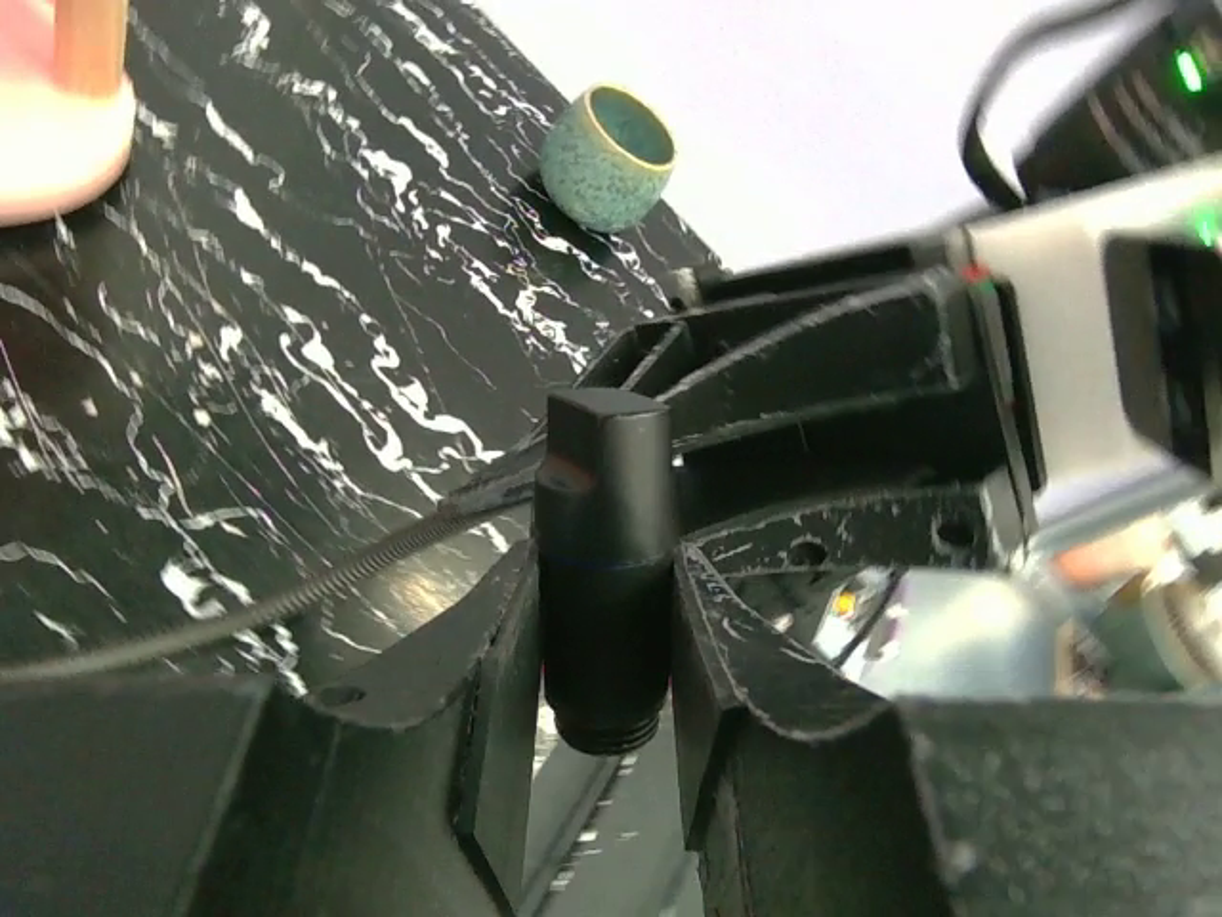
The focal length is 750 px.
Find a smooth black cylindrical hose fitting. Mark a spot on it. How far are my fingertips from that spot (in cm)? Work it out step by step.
Where the fingertips would meet: at (604, 562), depth ≈ 14.9 cm
Smooth black cylindrical hose fitting: at (604, 478), depth ≈ 11.8 cm
Ahead = object depth − fingertip depth = 11.8 − 14.9 = -3.1 cm
Right of the fingertips ≈ 0.0 cm
Down from the fingertips ≈ -1.7 cm
Straight-line distance = √(ahead² + right² + down²) = √((-3.1)² + 0.0² + (-1.7)²) = 3.5 cm
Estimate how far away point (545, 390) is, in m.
0.53
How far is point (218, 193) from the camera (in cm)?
45.8
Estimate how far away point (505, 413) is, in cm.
50.3
